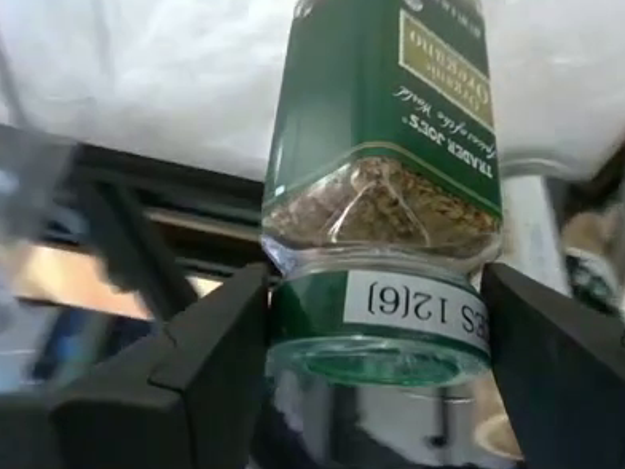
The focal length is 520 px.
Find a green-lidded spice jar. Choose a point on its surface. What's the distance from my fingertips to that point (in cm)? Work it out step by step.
Where the fingertips would meet: at (377, 286), depth: about 11.0 cm
Green-lidded spice jar: at (383, 200), depth: about 10.0 cm
Ahead = object depth - fingertip depth = 10.0 - 11.0 = -1.0 cm
Right of the fingertips: about 0.0 cm
Down from the fingertips: about -1.8 cm
Straight-line distance = sqrt(ahead^2 + right^2 + down^2) = sqrt((-1.0)^2 + 0.0^2 + (-1.8)^2) = 2.1 cm
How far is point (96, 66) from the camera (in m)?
0.213
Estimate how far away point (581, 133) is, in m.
0.213
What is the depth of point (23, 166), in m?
0.244
